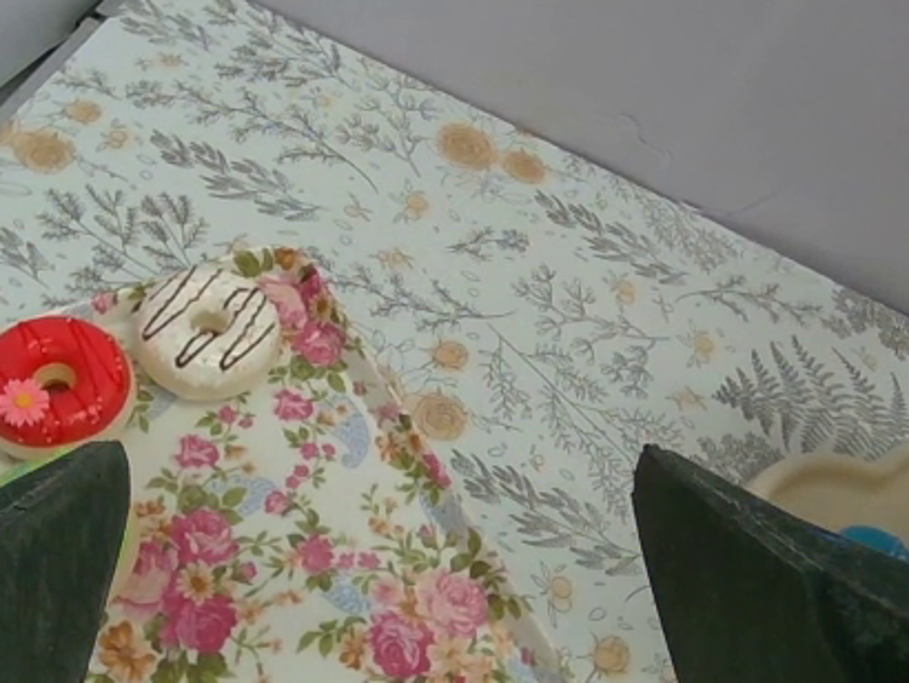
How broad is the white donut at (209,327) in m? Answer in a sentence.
That'd be about 0.065 m.
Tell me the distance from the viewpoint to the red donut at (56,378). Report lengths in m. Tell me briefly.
Looks like 0.379 m.
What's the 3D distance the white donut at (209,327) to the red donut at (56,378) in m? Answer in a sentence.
It's about 0.075 m.
